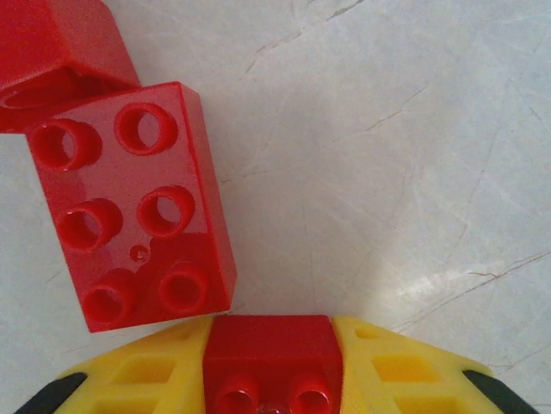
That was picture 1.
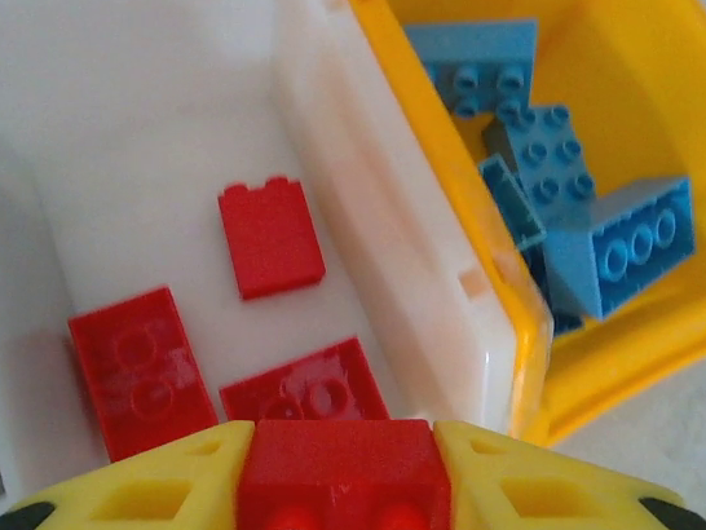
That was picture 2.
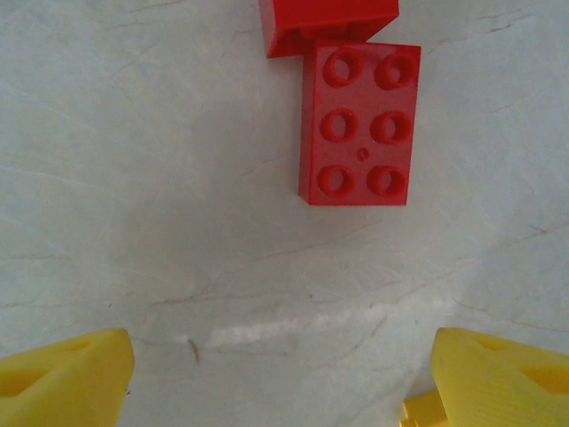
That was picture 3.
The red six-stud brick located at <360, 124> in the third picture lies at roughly 4.0 inches from the camera.
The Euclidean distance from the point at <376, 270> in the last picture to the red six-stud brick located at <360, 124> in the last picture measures 2.3 inches.
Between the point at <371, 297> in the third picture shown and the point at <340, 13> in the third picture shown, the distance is 3.9 inches.
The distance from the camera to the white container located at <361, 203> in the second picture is 6.4 inches.
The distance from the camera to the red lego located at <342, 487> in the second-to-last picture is 2.8 inches.
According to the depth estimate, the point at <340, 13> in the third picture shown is 3.4 inches from the camera.
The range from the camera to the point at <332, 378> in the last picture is 5.6 inches.
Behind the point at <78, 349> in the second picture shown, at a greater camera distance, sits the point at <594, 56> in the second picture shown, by 2.1 inches.
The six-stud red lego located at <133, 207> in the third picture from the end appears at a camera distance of 2.6 inches.
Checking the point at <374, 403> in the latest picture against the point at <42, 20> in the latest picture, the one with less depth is the point at <42, 20> in the latest picture.
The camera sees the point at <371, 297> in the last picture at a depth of 5.4 inches.
